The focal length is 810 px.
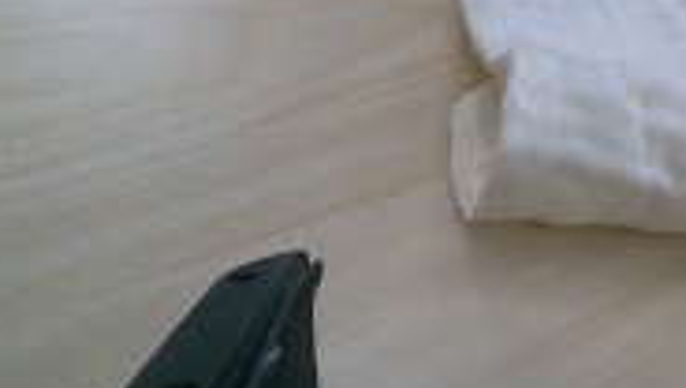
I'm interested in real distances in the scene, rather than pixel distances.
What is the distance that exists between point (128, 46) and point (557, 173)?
0.325ft

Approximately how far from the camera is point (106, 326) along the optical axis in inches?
5.65

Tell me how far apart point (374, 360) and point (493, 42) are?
0.318ft

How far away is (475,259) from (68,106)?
3.50 inches

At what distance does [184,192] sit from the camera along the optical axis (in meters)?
0.166

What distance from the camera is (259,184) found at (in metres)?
0.171

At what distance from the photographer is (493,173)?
168mm

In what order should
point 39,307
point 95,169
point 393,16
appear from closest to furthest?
point 39,307 → point 95,169 → point 393,16

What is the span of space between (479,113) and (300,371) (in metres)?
0.113

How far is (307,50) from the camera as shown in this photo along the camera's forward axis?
0.667ft

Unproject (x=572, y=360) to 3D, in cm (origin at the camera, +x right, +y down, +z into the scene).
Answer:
(4.6, 3.3, 15.5)

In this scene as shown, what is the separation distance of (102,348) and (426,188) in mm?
76

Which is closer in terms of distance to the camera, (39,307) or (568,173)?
(39,307)

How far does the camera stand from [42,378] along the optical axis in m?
0.135

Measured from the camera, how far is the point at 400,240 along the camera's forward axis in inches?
6.62

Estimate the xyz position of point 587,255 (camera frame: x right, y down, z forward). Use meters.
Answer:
(0.055, 0.014, 0.176)

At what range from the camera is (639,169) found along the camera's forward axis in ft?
0.559

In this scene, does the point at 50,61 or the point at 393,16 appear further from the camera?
the point at 393,16

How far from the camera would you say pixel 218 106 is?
7.25 inches

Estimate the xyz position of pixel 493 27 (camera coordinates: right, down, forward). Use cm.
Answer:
(4.0, -4.3, 21.2)

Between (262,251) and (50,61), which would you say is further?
(50,61)

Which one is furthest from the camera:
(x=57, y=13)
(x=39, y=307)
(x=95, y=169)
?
(x=57, y=13)

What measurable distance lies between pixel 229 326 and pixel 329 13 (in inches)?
5.73
